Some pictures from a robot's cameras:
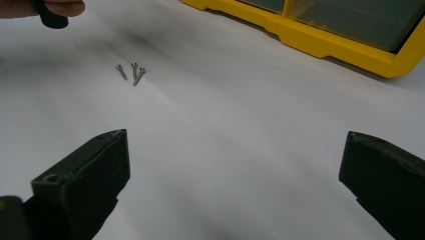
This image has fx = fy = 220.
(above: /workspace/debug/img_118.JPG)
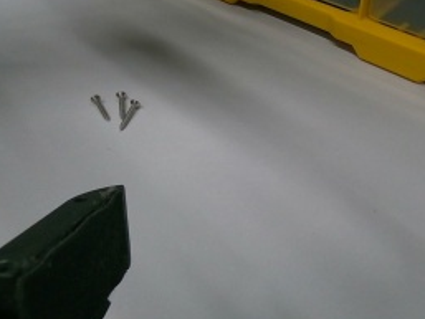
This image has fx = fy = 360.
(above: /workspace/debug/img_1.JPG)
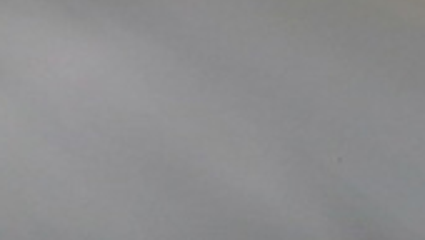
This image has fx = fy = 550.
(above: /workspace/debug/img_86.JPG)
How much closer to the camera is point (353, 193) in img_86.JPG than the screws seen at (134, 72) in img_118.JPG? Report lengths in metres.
0.07 m

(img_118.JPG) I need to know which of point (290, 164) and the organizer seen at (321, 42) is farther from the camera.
The organizer seen at (321, 42)

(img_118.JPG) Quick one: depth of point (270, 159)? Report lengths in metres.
About 0.17 m

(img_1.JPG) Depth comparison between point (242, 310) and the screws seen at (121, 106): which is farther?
The screws seen at (121, 106)

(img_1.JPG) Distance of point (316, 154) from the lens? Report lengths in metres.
About 0.21 m

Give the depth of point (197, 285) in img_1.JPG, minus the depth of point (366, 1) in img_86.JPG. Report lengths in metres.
-0.07 m

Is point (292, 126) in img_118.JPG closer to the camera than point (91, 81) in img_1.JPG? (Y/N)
Y

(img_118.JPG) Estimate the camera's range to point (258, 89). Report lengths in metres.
About 0.22 m

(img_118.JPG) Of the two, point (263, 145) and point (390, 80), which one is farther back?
Point (390, 80)

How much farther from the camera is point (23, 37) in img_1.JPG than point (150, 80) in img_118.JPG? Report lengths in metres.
0.12 m

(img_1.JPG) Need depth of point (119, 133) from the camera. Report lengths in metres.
About 0.25 m

